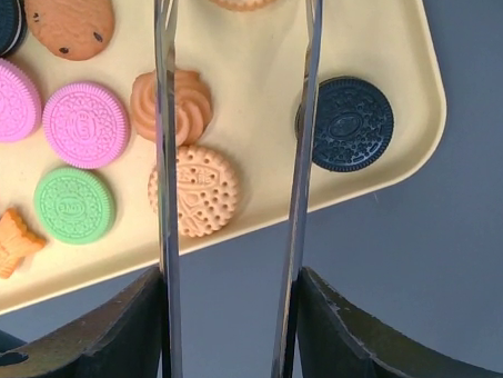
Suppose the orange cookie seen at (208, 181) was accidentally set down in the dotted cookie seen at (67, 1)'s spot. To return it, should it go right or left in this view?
Right.
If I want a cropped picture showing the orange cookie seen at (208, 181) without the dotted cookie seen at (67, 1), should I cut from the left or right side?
Left.
